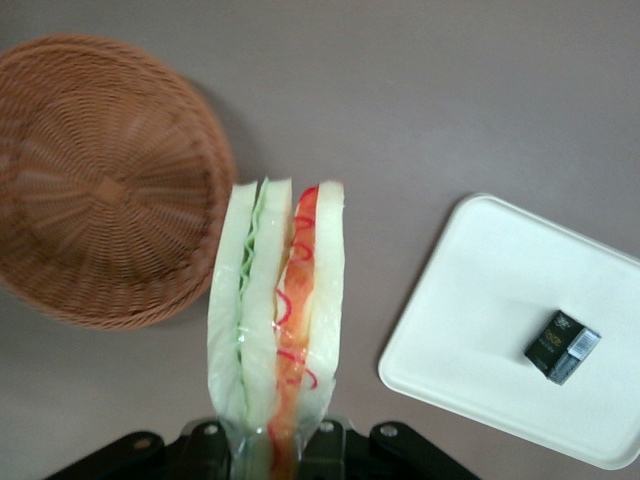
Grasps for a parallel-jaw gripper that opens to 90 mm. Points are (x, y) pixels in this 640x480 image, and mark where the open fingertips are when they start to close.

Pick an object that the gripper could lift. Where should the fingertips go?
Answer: [[535, 372], [578, 315]]

